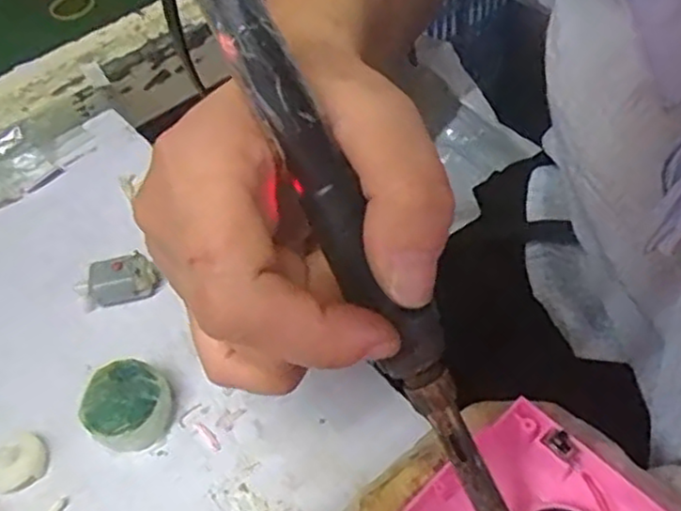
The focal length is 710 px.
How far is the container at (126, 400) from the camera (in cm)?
28.0
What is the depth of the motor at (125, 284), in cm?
32.1
